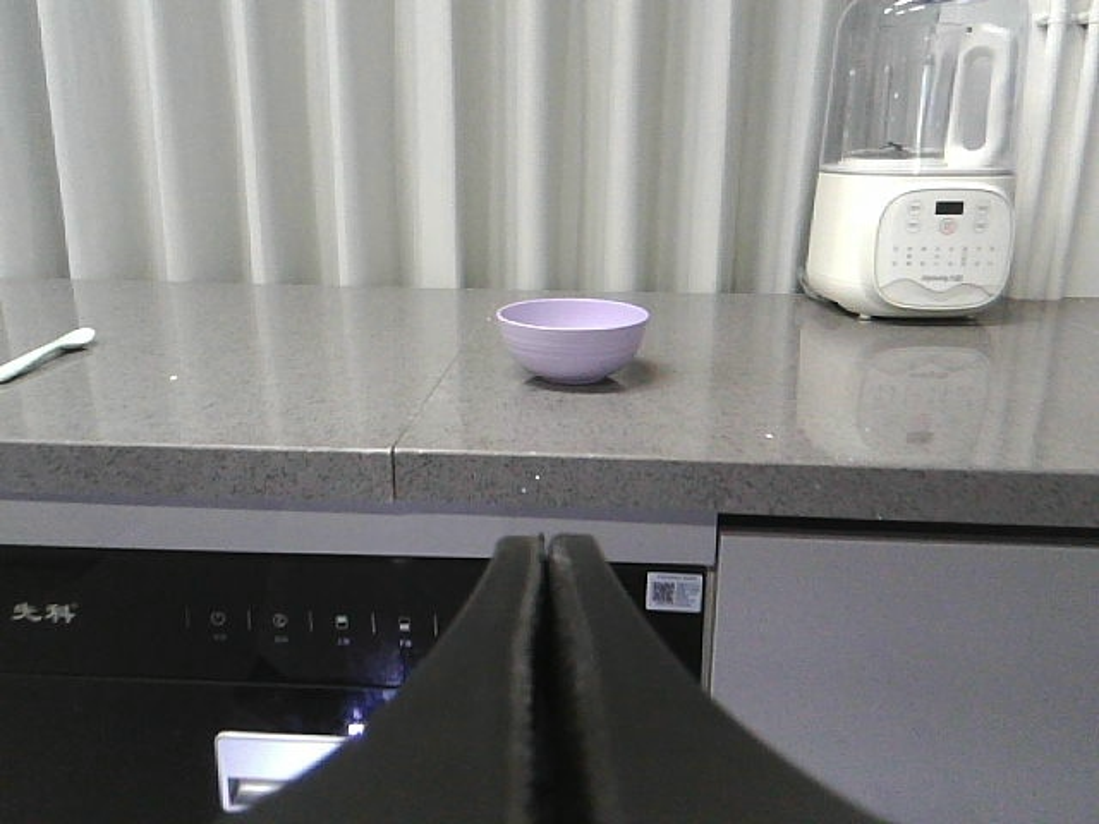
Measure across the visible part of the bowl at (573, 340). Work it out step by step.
Actual size: about 11.1 cm
Endpoints: (505, 340), (639, 340)
Apparent size = 639 - 505 = 134 px
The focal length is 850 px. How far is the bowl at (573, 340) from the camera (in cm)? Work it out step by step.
Depth = focal length * actual size / apparent size = 850 * 11.1 / 134 = 70.4 cm
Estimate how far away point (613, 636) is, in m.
0.089
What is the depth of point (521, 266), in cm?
118.3
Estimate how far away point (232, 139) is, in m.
1.183
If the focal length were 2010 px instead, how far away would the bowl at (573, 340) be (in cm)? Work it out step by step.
Depth = focal length * actual size / apparent size = 2010 * 11.1 / 134 = 166.5 cm
